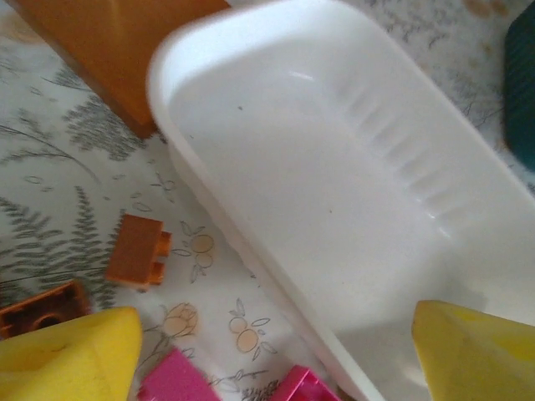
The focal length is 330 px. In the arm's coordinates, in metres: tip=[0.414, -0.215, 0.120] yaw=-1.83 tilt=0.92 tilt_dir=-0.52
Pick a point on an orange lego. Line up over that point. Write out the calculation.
Orange lego: pixel (135, 267)
Where the gripper would land: (220, 333)
Gap right in the picture: about -0.046 m
Gap up in the picture: about 0.027 m
Picture right, in the arm's axes = (cos(yaw), sin(yaw)) = (cos(-1.83), sin(-1.83)) = (-0.256, -0.967)
Picture up, in the arm's axes = (-sin(yaw), cos(yaw)) = (0.967, -0.256)
Move = gap right * picture right + gap up * picture up = -0.046 * (-0.256, -0.967) + 0.027 * (0.967, -0.256) = (0.038, 0.038) m
Target = tip + move = (0.414, -0.215) + (0.038, 0.038) = (0.452, -0.177) m
Distance to move = sqrt(0.038^2 + 0.038^2) = 0.054 m
Lined up already (within 0.02 m)? 0.054 >= 0.02, so no
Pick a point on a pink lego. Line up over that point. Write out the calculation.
Pink lego: pixel (175, 380)
Where the gripper would land: (220, 333)
Gap right in the picture: about -0.023 m
Gap up in the picture: about -0.020 m
Picture right, in the arm's axes = (cos(yaw), sin(yaw)) = (cos(-1.83), sin(-1.83)) = (-0.256, -0.967)
Picture up, in the arm's axes = (-sin(yaw), cos(yaw)) = (0.967, -0.256)
Move = gap right * picture right + gap up * picture up = -0.023 * (-0.256, -0.967) + (-0.020) * (0.967, -0.256) = (-0.013, 0.027) m
Target = tip + move = (0.414, -0.215) + (-0.013, 0.027) = (0.401, -0.188) m
Distance to move = sqrt((-0.013)^2 + 0.027^2) = 0.030 m
Lined up already (within 0.02 m)? 0.030 >= 0.02, so no
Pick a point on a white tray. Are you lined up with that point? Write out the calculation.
White tray: pixel (352, 187)
Where the gripper would land: (220, 333)
Gap right in the picture: about 0.091 m
Gap up in the picture: about 0.100 m
Picture right, in the arm's axes = (cos(yaw), sin(yaw)) = (cos(-1.83), sin(-1.83)) = (-0.256, -0.967)
Picture up, in the arm's axes = (-sin(yaw), cos(yaw)) = (0.967, -0.256)
Move = gap right * picture right + gap up * picture up = 0.091 * (-0.256, -0.967) + 0.100 * (0.967, -0.256) = (0.073, -0.114) m
Target = tip + move = (0.414, -0.215) + (0.073, -0.114) = (0.487, -0.329) m
Distance to move = sqrt(0.073^2 + (-0.114)^2) = 0.135 m
Lined up (within 0.02 m)? 0.135 >= 0.02, so no
